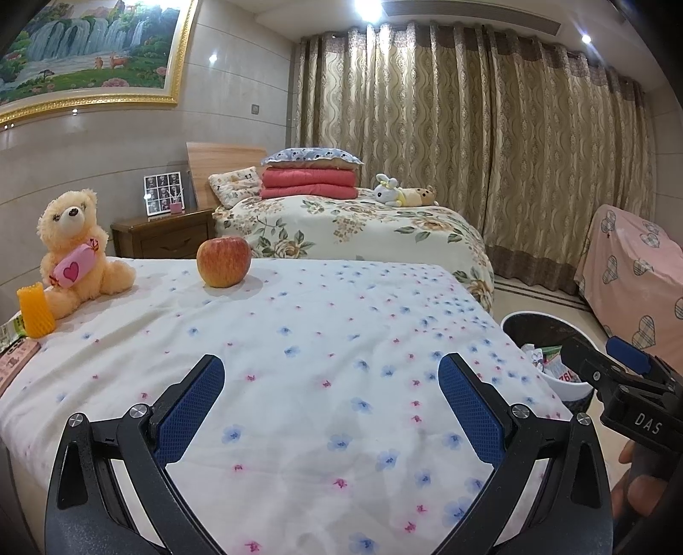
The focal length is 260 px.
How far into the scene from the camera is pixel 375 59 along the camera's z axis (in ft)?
5.55

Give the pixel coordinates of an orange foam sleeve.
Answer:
[35, 312]

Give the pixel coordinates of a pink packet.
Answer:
(15, 361)

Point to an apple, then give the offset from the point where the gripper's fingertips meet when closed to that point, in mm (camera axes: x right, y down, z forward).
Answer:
(223, 261), offset (-158, -63, 242)

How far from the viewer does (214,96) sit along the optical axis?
4.797ft

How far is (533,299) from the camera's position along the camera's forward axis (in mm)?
1472

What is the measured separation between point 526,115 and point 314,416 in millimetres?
2320

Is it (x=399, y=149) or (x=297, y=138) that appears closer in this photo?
(x=399, y=149)

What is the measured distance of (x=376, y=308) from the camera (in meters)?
0.35

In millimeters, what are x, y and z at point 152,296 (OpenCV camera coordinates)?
(-284, 25, 356)

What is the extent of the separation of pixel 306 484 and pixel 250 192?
1.79m

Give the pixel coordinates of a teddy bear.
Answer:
(75, 252)

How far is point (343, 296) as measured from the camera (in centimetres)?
38.1

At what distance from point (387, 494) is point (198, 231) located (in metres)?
1.45

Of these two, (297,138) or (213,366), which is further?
(297,138)

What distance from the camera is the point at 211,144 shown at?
1502 mm

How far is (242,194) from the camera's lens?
1.59 m

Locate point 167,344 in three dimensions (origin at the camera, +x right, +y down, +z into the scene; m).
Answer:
(-0.182, 0.071, 0.250)

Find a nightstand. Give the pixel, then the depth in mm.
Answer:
(164,235), 1133 mm

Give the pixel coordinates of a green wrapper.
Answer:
(7, 331)

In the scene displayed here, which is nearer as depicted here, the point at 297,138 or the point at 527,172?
the point at 527,172

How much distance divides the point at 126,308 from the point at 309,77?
8.575ft

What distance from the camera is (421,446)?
15.3 cm
